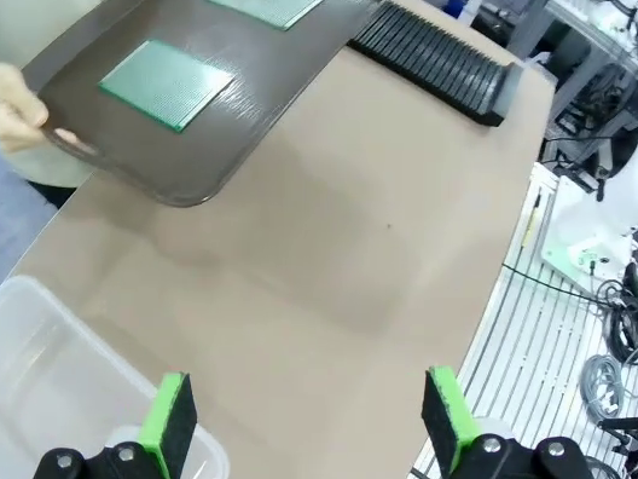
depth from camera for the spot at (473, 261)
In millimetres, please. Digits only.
636
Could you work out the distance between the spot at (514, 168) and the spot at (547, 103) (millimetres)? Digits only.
246
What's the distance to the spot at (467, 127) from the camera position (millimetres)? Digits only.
742
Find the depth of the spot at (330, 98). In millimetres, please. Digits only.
705
